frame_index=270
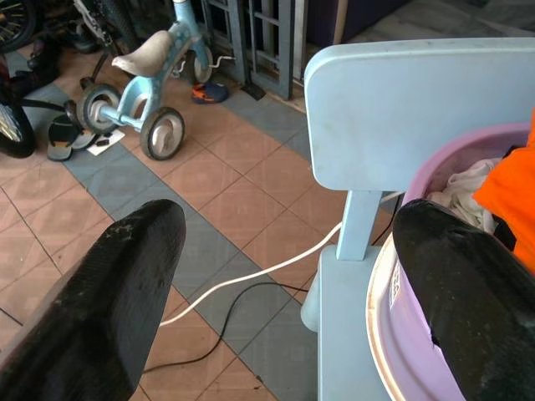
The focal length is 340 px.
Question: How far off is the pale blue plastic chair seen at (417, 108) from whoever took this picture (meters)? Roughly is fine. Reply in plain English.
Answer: About 0.36 m from the camera.

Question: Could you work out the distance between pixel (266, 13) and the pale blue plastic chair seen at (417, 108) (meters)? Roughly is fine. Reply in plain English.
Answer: Straight line: 0.92 m.

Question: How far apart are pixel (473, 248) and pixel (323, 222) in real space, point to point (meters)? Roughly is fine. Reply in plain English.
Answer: About 0.94 m.

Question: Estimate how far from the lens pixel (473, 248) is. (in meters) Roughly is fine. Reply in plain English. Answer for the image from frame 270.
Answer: I'd say 0.07 m.

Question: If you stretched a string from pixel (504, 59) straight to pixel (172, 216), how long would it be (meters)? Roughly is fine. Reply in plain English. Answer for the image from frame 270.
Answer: Looks like 0.36 m.

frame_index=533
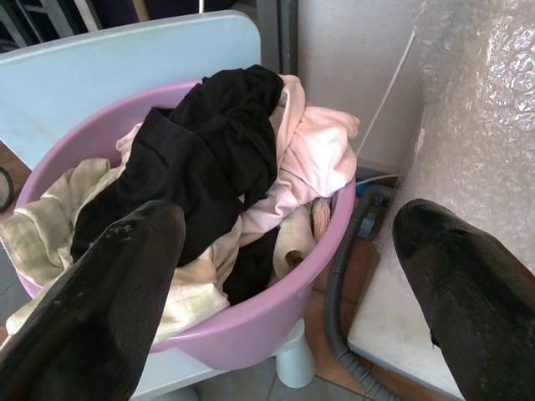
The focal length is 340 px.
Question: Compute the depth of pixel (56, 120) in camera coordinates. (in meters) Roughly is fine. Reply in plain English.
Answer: Close to 0.45 m.

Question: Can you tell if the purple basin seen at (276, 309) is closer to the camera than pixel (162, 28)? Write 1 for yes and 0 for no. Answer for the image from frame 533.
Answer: 1

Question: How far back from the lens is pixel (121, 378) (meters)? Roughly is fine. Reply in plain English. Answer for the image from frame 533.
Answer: It's roughly 0.07 m from the lens.

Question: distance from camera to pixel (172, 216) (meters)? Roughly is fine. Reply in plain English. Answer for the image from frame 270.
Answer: Pixel (172, 216) sits about 0.10 m away.

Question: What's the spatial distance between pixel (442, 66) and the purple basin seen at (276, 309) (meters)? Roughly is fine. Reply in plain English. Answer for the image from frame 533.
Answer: Roughly 0.21 m in a straight line.

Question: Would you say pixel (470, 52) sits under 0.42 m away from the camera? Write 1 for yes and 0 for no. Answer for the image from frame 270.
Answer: 1

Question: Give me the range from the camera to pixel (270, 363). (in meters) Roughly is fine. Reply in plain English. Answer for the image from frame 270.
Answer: Estimated at 0.80 m.

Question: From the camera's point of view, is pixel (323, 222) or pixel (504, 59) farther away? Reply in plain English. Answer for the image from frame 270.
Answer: Pixel (323, 222) is further.

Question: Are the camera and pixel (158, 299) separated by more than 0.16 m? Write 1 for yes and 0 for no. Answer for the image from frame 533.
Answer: 0

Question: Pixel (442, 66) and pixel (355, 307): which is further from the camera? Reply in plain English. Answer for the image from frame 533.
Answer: Pixel (355, 307) is further.

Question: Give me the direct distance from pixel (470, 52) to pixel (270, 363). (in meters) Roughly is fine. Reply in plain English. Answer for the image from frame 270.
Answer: My estimate is 0.73 m.

